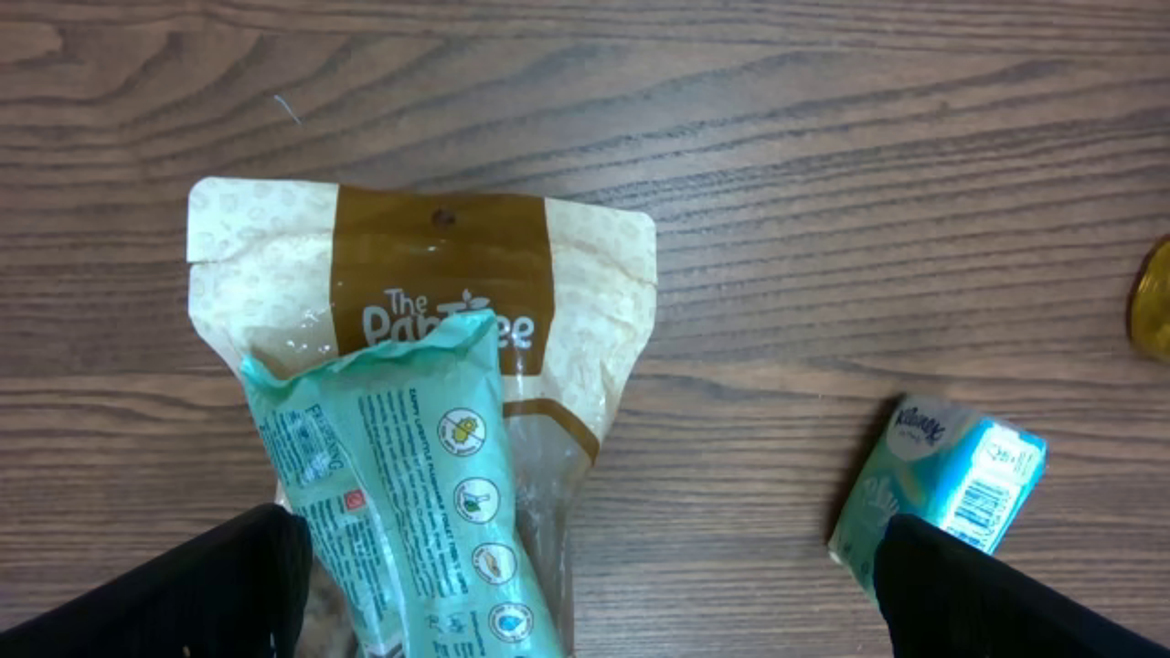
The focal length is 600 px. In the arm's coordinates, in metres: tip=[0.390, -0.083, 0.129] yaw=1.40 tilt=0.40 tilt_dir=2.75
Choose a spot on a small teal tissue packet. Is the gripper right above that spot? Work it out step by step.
Small teal tissue packet: pixel (953, 472)
Where the gripper would land: (554, 410)
Offset right in the picture ~ 0.131 m
Offset up in the picture ~ -0.017 m
Picture right, in the arm's axes = (cos(yaw), sin(yaw)) = (cos(1.40), sin(1.40)) = (0.170, 0.985)
Picture up, in the arm's axes = (-sin(yaw), cos(yaw)) = (-0.985, 0.170)
Move = offset right * picture right + offset up * picture up = 0.131 * (0.170, 0.985) + (-0.017) * (-0.985, 0.170) = (0.039, 0.126) m
Goal = tip + move = (0.390, -0.083) + (0.039, 0.126) = (0.429, 0.043) m
Distance to move = sqrt(0.039**2 + 0.126**2) = 0.132 m
Lined up (within 0.02 m)? 0.132 >= 0.02, so no
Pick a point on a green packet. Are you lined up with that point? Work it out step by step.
Green packet: pixel (379, 426)
Where the gripper would land: (554, 410)
Offset right in the picture ~ -0.049 m
Offset up in the picture ~ 0.004 m
Picture right, in the arm's axes = (cos(yaw), sin(yaw)) = (cos(1.40), sin(1.40)) = (0.170, 0.985)
Picture up, in the arm's axes = (-sin(yaw), cos(yaw)) = (-0.985, 0.170)
Move = offset right * picture right + offset up * picture up = -0.049 * (0.170, 0.985) + 0.004 * (-0.985, 0.170) = (-0.012, -0.048) m
Goal = tip + move = (0.390, -0.083) + (-0.012, -0.048) = (0.378, -0.131) m
Distance to move = sqrt((-0.012)**2 + (-0.048)**2) = 0.049 m
Lined up (within 0.02 m)? 0.049 >= 0.02, so no
